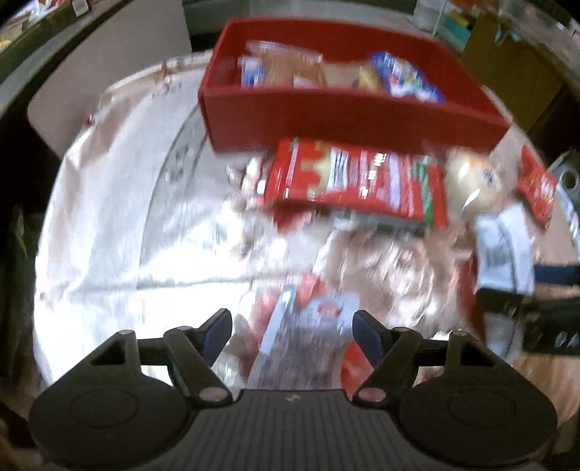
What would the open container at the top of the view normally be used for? It is normally used for holding and storing small items.
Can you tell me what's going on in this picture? A black gripper hovers over a small silvery-grey pack on a pale surface, with other colourful packets scattered around and an open red box holding more of them behind.
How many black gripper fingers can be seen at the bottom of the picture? Two fingers.
Checking: how far is the red-green packet at pixel (359,185) from my camera right now? 18.2 centimetres
